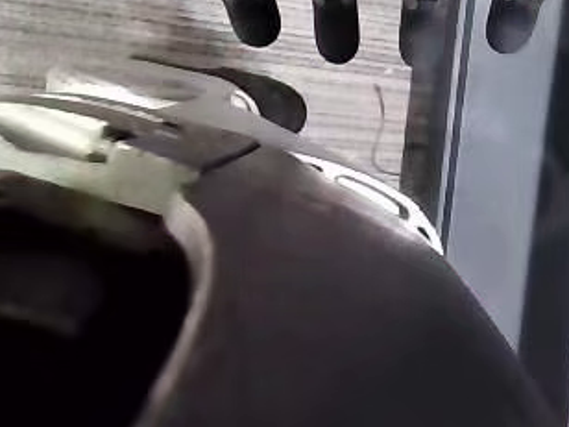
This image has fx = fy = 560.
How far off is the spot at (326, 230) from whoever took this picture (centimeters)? 10
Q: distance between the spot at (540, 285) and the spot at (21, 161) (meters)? 0.51
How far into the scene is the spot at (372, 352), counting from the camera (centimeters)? 7
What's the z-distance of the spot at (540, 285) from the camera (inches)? 22
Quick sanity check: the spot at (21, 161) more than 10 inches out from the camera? no
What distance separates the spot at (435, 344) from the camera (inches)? 3
